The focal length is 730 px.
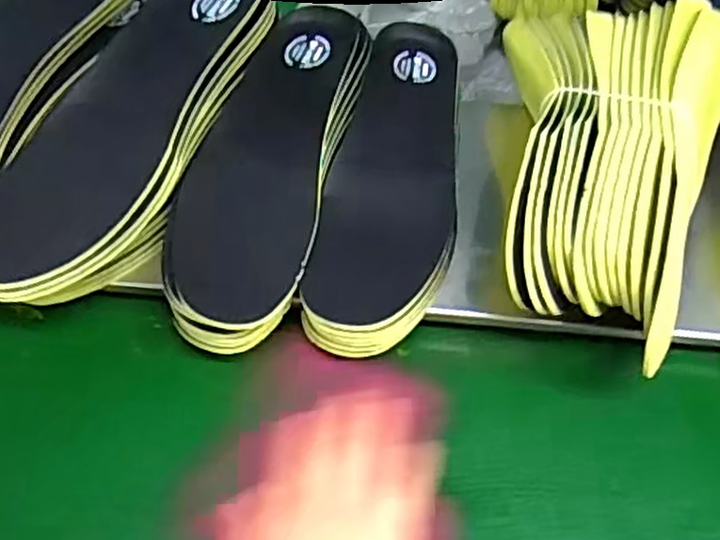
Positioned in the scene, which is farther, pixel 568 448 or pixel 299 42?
pixel 299 42

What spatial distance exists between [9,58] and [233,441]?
0.309 metres

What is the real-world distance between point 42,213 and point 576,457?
0.404 m

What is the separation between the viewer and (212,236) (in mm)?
501

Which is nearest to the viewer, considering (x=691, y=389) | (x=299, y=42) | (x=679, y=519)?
(x=679, y=519)

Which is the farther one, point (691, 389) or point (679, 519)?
point (691, 389)

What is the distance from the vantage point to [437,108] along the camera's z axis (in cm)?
57.6

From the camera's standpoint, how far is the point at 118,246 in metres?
0.489

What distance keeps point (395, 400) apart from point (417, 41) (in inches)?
11.73

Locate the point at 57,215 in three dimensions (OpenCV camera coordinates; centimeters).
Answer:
(-21.4, -3.8, 51.5)

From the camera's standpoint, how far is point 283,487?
1.439 ft

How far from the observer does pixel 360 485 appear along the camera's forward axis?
44.6 cm

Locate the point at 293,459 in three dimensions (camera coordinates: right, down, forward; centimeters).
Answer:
(-4.2, 11.9, 45.5)

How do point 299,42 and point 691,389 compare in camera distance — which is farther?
point 299,42

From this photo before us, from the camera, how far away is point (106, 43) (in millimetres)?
531

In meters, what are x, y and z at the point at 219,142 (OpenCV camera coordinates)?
(-0.105, -0.095, 0.542)

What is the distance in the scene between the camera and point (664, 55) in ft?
1.794

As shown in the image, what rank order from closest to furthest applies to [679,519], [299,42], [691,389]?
[679,519] < [691,389] < [299,42]

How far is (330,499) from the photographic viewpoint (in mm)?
437

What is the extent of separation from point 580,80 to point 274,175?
239 mm

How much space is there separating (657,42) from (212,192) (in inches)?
14.23

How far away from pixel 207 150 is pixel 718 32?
40.1 centimetres

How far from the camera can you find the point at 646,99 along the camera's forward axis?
526mm
